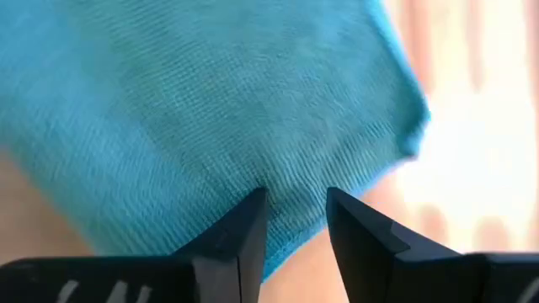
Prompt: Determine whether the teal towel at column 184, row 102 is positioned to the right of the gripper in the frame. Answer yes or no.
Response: No

